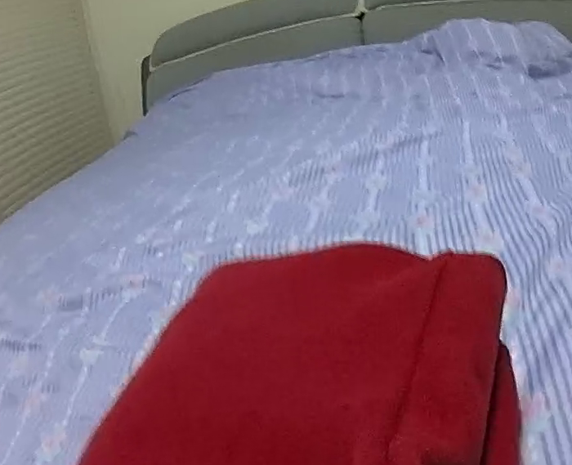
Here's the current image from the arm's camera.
Question: Point to the grey headboard.
Answer: (395, 2)

Question: What depth does the camera see the spot at (168, 289) at (cm)? Spell it out.
Answer: Forty-two centimetres.

Question: Give the pixel coordinates of the small red fleece garment.
Answer: (297, 418)

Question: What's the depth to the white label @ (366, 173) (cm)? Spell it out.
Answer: Not visible.

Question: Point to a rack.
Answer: Not in frame.

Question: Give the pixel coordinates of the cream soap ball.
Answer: Not in this picture.

